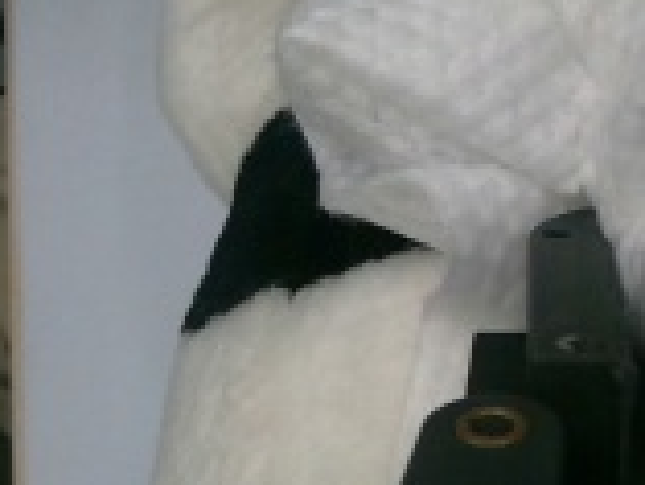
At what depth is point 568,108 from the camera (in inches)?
4.14

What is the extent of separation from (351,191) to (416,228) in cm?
1.1

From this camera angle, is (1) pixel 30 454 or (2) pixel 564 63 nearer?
(2) pixel 564 63

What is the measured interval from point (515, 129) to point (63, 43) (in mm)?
243

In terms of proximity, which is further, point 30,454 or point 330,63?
point 30,454

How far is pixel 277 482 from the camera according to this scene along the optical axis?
0.358 feet

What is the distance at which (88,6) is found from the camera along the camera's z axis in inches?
12.60

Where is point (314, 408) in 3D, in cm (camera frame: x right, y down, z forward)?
(0.0, 2.0, 11.4)

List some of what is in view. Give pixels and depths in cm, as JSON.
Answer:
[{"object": "crumpled white wipe", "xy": [552, 96], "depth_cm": 10.6}, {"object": "plush", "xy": [326, 425], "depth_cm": 11.2}]

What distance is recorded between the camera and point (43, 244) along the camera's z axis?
294 mm

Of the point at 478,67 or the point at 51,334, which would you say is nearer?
the point at 478,67

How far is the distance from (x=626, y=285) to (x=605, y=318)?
0.016m

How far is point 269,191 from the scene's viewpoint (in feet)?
0.476

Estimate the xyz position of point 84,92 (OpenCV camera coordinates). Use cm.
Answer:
(-7.3, -4.8, 30.9)

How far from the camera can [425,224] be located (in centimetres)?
11.4

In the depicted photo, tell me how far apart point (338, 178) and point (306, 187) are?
17mm

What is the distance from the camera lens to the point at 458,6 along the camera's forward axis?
0.109m

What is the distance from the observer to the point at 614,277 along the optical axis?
8.5 centimetres
